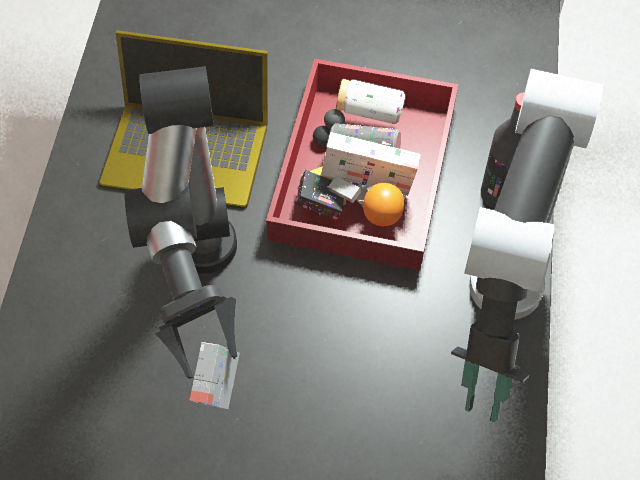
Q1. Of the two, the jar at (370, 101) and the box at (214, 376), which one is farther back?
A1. Of the two, the jar at (370, 101) and the box at (214, 376), the farther is the jar.

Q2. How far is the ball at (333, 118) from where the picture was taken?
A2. Seen from the camera, the ball at (333, 118) lies at a depth of 7 feet.

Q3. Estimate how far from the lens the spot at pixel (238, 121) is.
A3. The camera sees the spot at pixel (238, 121) at a depth of 7 feet.

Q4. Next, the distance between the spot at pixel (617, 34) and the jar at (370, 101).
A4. The estimated distance from the jar at (370, 101) to the spot at pixel (617, 34) is 5 feet.

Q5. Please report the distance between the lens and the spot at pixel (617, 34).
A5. Seen from the camera, the spot at pixel (617, 34) lies at a depth of 11 feet.

